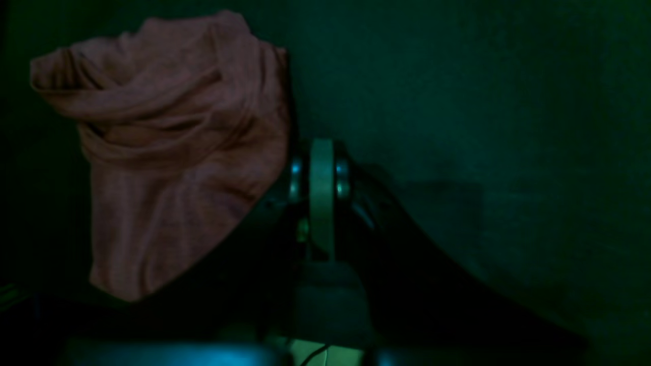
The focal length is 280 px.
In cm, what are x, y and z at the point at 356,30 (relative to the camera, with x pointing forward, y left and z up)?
(16.3, -1.8, 8.9)

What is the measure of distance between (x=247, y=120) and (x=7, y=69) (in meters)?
0.295

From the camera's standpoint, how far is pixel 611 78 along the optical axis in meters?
0.130

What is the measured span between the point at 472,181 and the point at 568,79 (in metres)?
0.066

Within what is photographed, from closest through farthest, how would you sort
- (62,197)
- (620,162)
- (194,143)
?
1. (620,162)
2. (194,143)
3. (62,197)

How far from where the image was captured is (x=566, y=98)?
13.7cm

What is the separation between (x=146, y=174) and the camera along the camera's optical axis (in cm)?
21.9

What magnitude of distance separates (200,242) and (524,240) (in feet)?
0.714

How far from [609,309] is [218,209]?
0.804 ft

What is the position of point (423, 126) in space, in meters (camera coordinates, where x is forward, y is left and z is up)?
(0.161, -0.056, 0.033)

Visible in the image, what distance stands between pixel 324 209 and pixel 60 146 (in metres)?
0.317

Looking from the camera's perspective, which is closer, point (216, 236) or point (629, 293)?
point (629, 293)

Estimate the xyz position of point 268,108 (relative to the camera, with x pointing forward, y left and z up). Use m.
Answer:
(0.175, 0.036, 0.047)

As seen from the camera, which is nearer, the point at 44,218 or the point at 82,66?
the point at 82,66

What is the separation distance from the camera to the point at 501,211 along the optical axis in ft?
0.513

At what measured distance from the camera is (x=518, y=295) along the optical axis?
162 mm

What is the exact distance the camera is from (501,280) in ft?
0.536

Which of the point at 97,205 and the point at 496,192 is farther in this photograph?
the point at 97,205

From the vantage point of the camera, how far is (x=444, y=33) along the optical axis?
5.87 inches

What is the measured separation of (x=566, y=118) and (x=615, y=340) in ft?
0.414

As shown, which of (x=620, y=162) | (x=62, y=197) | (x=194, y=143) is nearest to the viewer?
(x=620, y=162)

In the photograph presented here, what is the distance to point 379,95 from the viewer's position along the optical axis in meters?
0.165

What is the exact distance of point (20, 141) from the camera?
0.948 ft
